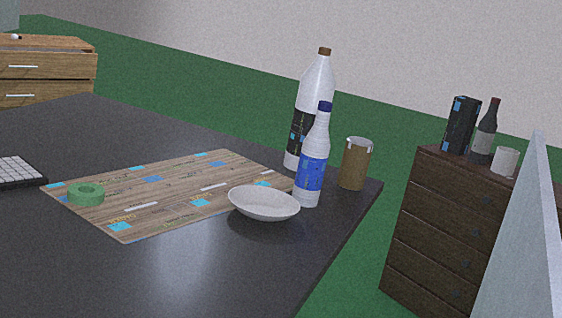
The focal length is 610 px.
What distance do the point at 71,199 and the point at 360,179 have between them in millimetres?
679

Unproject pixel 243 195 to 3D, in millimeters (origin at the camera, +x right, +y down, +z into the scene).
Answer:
(-80, 78, 1292)

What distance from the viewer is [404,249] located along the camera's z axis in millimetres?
2286

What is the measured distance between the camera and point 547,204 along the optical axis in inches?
36.96

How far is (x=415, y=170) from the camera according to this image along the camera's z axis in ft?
7.283

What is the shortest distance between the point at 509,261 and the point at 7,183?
938 mm

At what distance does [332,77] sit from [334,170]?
25.8 cm

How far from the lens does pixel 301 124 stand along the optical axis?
4.932 feet

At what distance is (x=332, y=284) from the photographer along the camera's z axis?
2.367m

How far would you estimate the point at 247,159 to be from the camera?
1554 mm

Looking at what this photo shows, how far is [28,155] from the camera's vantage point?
131.0 cm

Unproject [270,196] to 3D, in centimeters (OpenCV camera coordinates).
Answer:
(-2.2, 8.1, 131.2)

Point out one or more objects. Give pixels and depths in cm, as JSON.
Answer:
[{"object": "can", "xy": [354, 163], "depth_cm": 145.8}, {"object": "bottle", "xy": [314, 159], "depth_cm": 130.1}]

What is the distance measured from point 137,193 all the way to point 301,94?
0.489 metres

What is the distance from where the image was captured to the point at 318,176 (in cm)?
131.8
